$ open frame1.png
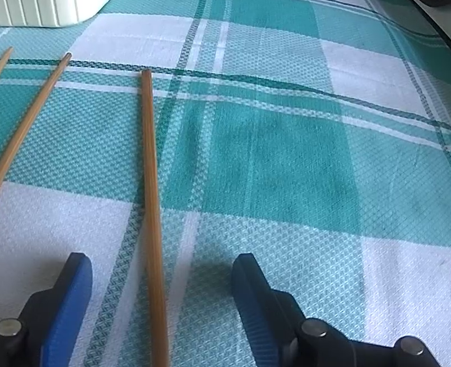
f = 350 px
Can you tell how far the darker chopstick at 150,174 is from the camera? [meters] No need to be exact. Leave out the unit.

0.15

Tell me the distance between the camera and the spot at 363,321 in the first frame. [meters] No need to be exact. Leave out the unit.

0.12

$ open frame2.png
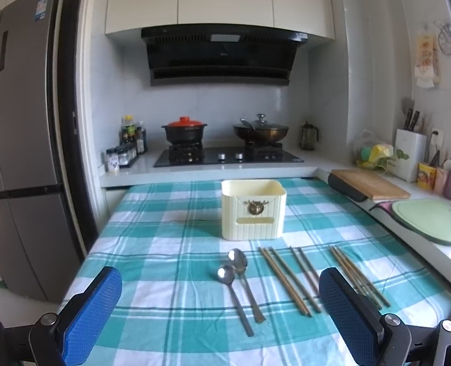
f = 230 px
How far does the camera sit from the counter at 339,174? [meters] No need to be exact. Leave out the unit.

0.93

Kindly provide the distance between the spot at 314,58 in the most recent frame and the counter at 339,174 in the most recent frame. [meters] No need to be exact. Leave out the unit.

0.94

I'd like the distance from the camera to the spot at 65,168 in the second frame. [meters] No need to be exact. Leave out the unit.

0.86

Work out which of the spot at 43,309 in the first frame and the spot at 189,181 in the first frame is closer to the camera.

spot at 43,309 in the first frame

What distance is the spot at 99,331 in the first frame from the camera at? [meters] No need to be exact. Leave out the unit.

0.11

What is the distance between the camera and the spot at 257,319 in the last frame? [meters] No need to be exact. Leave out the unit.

0.35

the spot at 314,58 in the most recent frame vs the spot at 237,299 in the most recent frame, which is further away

spot at 314,58 in the most recent frame

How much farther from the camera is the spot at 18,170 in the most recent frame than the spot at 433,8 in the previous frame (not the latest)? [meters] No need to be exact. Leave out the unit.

0.51

